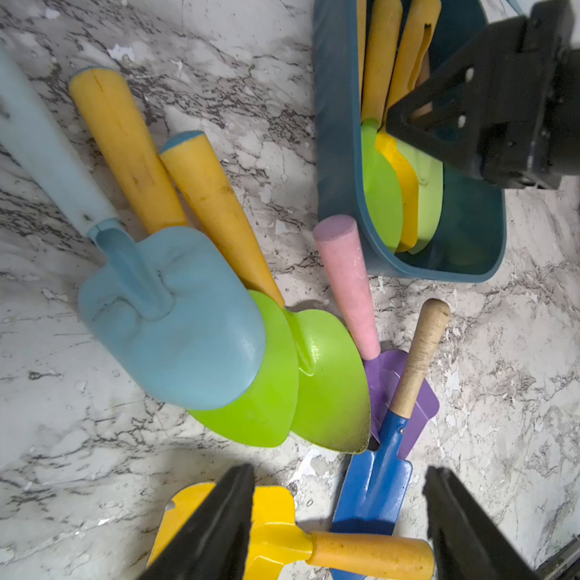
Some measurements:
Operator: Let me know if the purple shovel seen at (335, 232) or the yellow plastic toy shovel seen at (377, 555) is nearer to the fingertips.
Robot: purple shovel
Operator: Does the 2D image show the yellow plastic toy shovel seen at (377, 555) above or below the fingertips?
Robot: below
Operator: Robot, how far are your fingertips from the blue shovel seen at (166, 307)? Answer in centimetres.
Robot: 11.2
